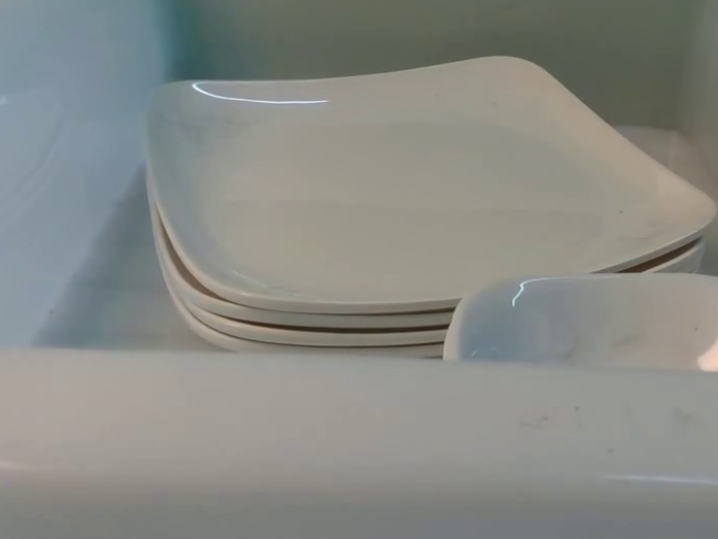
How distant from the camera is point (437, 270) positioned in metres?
0.395

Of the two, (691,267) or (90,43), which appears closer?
(691,267)

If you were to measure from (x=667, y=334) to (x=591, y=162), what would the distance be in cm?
17.1

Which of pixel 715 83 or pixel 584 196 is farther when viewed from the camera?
pixel 715 83

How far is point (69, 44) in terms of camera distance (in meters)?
0.448

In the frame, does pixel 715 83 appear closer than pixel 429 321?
No

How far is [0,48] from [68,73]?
0.218 ft

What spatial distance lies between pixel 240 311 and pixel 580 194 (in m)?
0.195

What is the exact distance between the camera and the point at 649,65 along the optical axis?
1.957ft

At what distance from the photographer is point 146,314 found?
413mm

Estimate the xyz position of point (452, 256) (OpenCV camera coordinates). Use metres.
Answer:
(0.041, -0.006, 0.409)

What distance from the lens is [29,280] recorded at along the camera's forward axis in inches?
15.78

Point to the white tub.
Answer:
(466, 462)

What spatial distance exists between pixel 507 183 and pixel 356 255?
0.107 metres

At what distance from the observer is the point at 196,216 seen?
0.428m

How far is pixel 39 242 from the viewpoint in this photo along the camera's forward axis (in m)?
0.411

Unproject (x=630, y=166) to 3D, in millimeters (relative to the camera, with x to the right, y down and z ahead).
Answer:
(137, -52, 460)

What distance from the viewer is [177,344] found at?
392 mm
